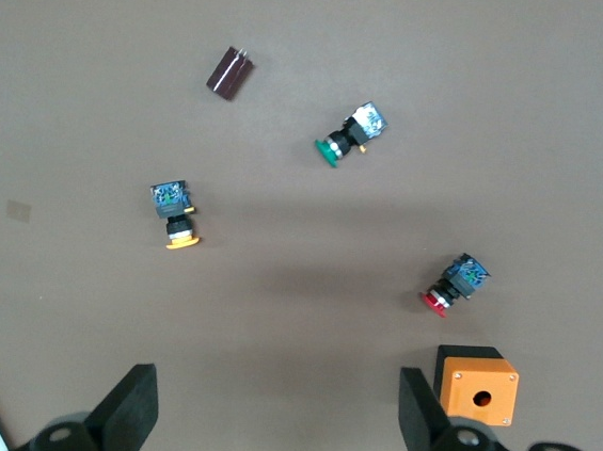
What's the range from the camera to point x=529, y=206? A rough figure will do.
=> Approx. 49 centimetres.
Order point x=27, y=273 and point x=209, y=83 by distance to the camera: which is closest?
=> Point x=209, y=83.
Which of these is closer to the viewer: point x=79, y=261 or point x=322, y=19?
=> Point x=322, y=19.
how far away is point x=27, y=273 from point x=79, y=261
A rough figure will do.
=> Approx. 7 centimetres.
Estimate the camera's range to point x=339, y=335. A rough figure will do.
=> Approx. 54 centimetres.
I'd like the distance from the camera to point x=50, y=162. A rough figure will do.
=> Approx. 51 centimetres.
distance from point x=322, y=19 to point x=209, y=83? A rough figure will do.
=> Approx. 15 centimetres.
